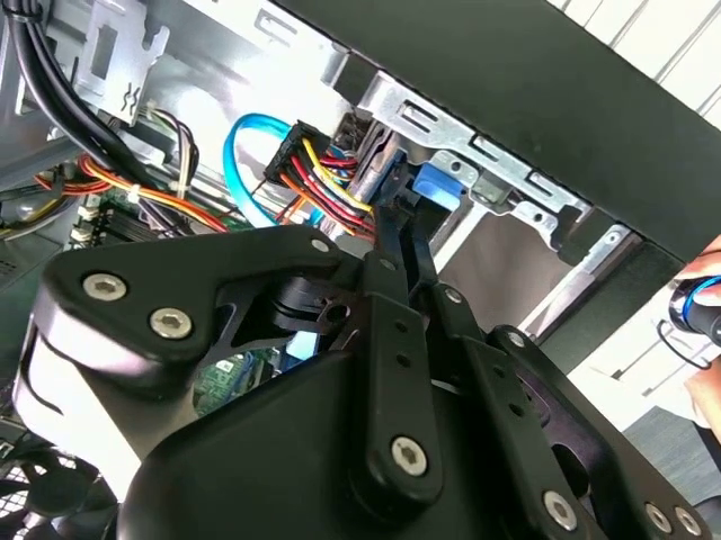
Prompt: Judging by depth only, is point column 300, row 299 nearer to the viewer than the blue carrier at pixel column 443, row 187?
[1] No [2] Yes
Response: [2] Yes

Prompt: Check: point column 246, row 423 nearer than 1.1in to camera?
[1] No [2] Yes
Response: [1] No

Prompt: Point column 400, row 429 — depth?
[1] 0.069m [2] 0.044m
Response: [1] 0.069m

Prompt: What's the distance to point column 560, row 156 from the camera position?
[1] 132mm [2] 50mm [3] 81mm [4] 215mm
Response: [1] 132mm

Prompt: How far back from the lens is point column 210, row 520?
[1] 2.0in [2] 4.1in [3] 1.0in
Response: [1] 2.0in

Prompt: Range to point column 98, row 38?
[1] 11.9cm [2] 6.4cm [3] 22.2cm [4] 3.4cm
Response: [3] 22.2cm

